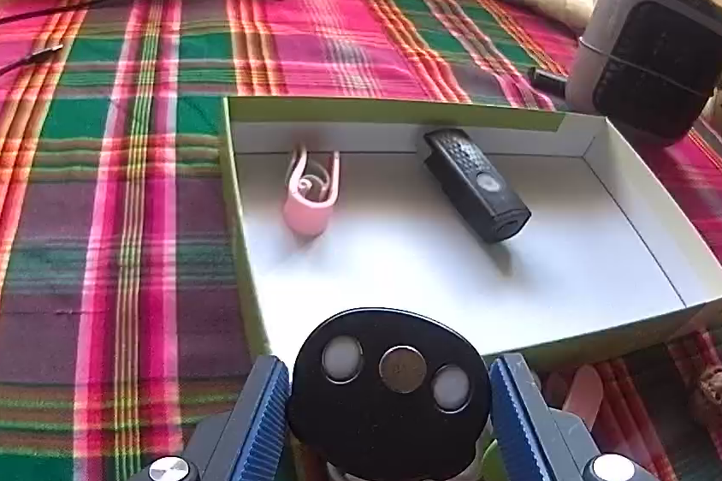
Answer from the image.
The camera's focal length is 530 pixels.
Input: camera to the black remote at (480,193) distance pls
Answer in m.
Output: About 0.246 metres from the camera.
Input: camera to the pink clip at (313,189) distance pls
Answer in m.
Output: About 0.238 metres from the camera.
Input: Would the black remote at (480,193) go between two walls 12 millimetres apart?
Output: no
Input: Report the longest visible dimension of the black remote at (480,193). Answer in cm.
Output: It's 6.7 centimetres long.
